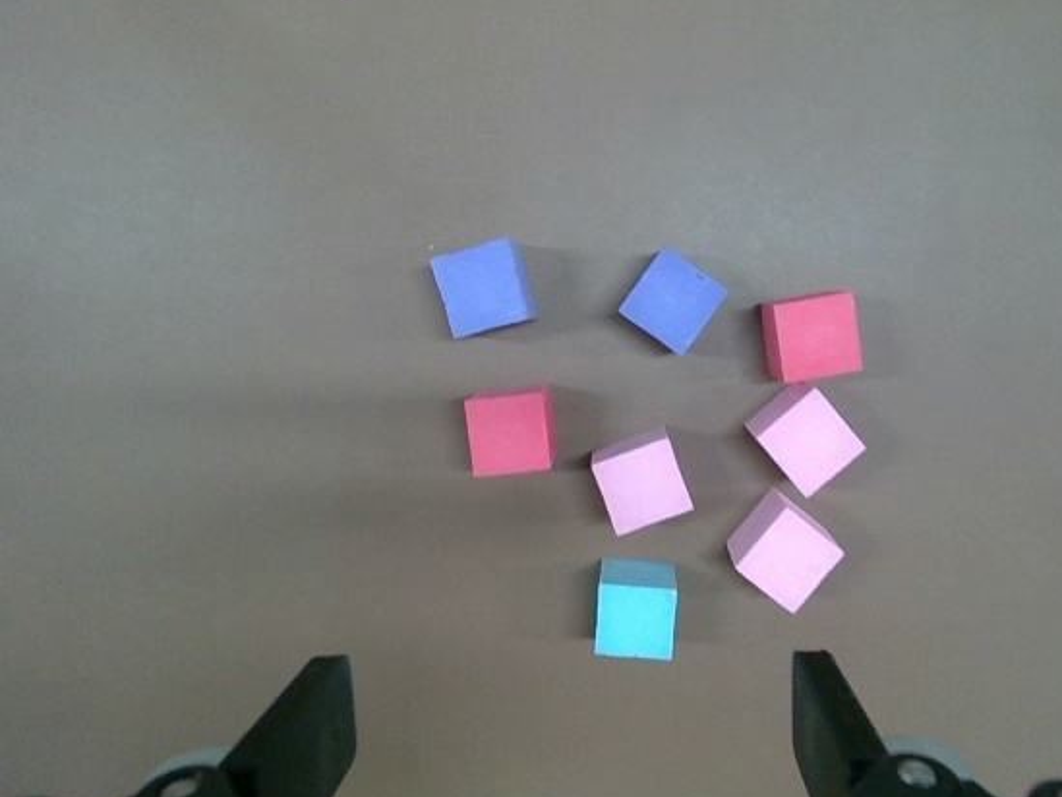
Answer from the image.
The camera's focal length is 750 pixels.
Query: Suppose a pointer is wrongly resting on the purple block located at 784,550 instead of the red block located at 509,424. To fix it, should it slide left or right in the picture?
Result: Left
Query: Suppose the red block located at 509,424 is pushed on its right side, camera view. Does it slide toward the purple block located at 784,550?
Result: No
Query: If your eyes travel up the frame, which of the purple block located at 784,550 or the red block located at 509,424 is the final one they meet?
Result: The red block
